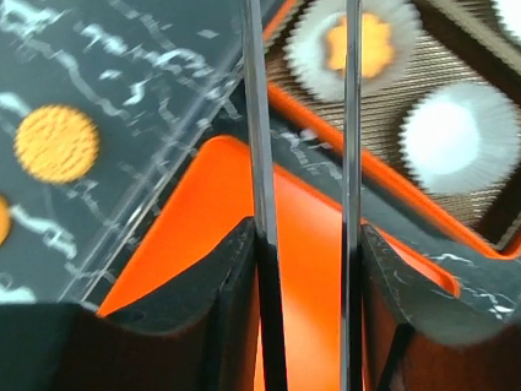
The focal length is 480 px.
Operator: Would you say the dotted cookie at pixel column 57, row 139 is wider than 0.1m? True or false?
Robot: False
Operator: Who's closer to the camera, the tweezers at pixel column 266, row 239 or the white paper liner at pixel column 460, row 142?
Robot: The tweezers is closer to the camera.
Operator: What is the direct line distance between the white paper liner at pixel column 460, row 142 and the tweezers at pixel column 266, row 239? Use meters. A rough figure will do.
Robot: About 0.21m.
